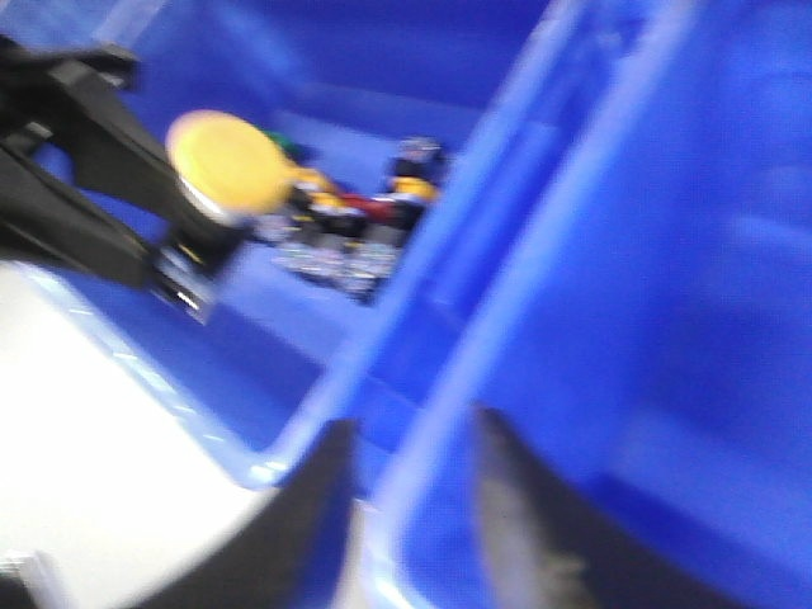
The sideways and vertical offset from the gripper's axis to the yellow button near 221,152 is 0.06 metres left and 0.04 metres up.
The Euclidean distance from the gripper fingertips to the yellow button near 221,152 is 0.14 metres.
